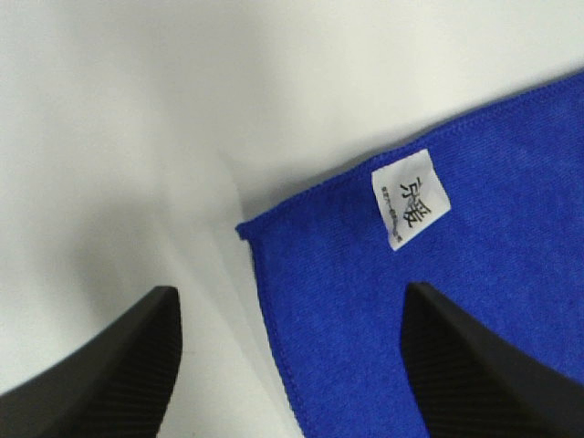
The real width of the tag is roughly 0.026 metres.
In the real scene, the tag at (412,198) and the royal-blue towel at (504,253) are separated by 0.051 metres, point to point.
